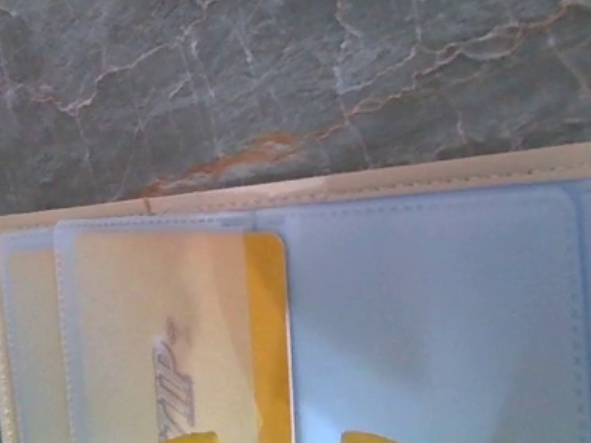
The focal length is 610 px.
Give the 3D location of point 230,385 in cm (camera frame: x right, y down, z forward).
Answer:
(-1.3, 3.2, 11.6)

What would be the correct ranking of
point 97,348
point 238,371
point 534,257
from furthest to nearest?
point 97,348 → point 238,371 → point 534,257

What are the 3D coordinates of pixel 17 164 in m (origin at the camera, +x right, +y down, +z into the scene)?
(-0.073, -0.015, 0.157)

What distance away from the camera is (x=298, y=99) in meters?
0.111

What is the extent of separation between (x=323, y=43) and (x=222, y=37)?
0.075ft

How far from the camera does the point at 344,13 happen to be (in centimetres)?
10.5

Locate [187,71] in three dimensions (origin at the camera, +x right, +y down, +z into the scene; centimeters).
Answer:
(-2.2, -3.1, 12.5)

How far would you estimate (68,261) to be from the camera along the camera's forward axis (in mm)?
143

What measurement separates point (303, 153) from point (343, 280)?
0.98 inches

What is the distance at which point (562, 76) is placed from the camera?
0.088 m

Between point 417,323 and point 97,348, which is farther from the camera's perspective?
point 97,348

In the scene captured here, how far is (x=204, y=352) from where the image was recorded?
0.119 meters

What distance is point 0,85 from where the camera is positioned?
0.158 metres

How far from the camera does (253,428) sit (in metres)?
0.113

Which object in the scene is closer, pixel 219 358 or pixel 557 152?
pixel 557 152

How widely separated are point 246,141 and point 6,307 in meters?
0.088

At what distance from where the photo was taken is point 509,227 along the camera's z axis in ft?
0.295

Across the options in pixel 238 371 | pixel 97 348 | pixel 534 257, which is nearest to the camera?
pixel 534 257

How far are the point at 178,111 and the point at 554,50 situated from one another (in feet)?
0.240

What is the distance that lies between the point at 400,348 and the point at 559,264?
0.028 metres

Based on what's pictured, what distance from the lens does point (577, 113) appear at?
8.8 cm

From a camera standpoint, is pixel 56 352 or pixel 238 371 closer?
pixel 238 371

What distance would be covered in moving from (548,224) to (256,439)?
0.213 ft
